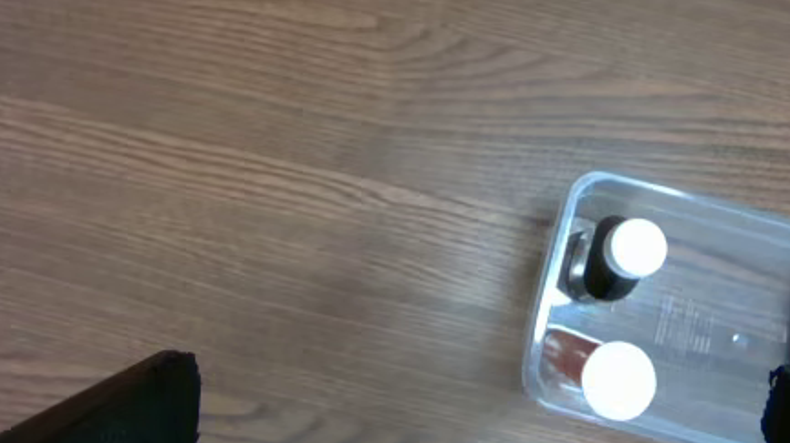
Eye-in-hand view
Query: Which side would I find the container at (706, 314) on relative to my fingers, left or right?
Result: right
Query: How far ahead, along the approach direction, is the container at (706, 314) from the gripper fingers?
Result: 10.3 inches
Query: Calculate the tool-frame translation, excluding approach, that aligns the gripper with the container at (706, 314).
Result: 6.3 inches to the right; 7.9 inches down
